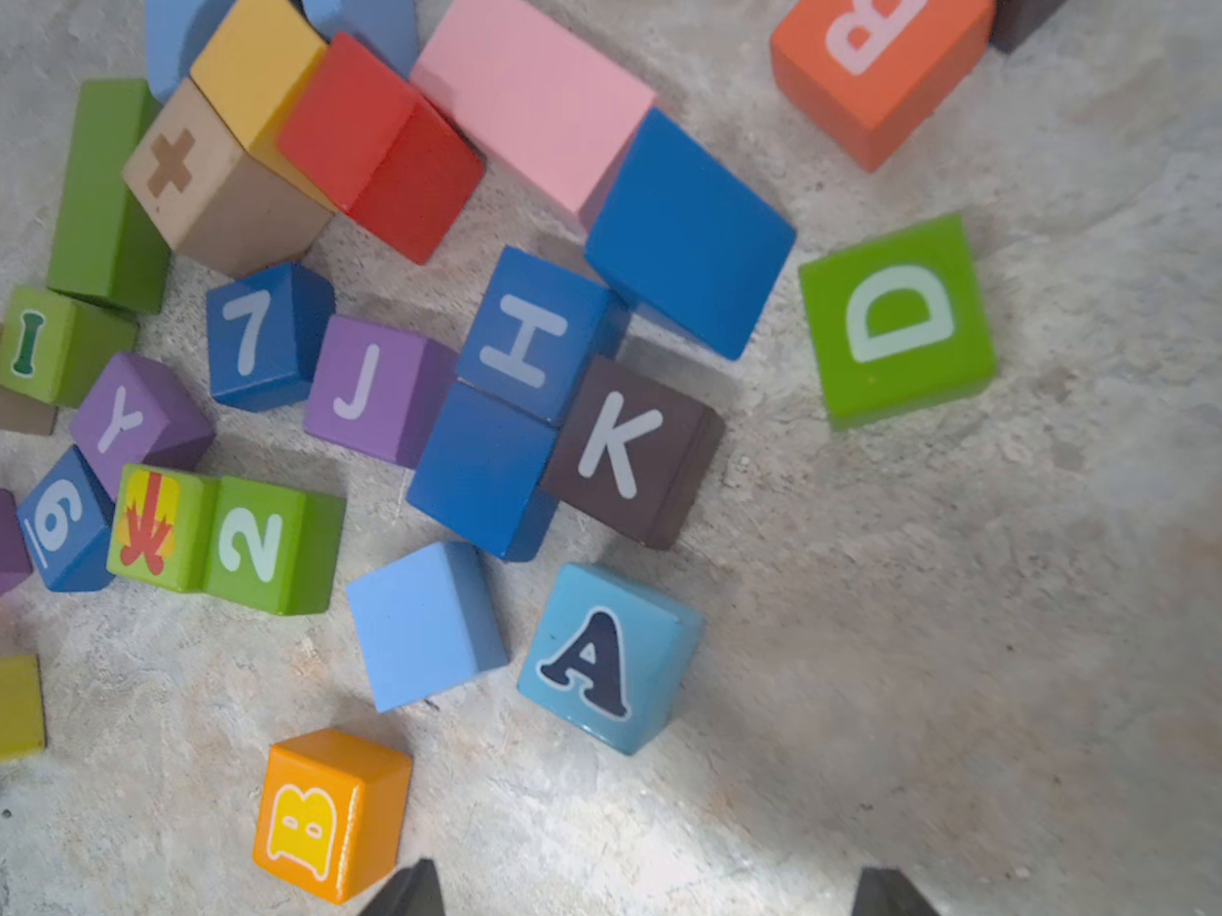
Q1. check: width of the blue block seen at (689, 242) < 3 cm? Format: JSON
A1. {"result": false}

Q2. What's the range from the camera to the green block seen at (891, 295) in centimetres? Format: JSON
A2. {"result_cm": 13}

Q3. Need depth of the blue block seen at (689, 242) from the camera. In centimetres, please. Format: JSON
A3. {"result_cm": 13}

